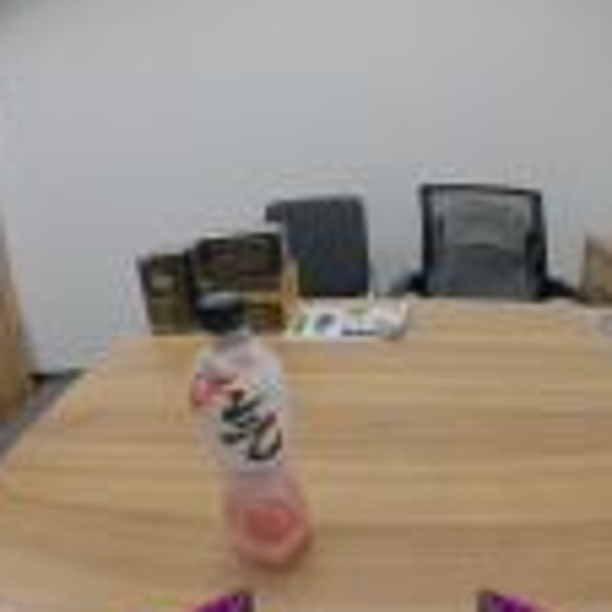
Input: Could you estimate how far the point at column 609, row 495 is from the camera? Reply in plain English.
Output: Around 0.35 m.
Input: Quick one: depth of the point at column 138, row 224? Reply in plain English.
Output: The depth is 2.05 m.
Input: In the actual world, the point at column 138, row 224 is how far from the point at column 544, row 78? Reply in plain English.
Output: About 1.81 m apart.
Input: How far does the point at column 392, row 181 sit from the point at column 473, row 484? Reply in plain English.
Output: ~1.59 m
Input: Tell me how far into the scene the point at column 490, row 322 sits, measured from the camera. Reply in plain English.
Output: Its depth is about 0.76 m.
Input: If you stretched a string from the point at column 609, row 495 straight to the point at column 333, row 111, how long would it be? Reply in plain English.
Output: I'd say 1.72 m.
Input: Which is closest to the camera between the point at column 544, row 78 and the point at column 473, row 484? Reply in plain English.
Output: The nearer one is the point at column 473, row 484.
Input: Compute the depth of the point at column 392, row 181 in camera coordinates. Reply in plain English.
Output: Depth: 1.82 m.
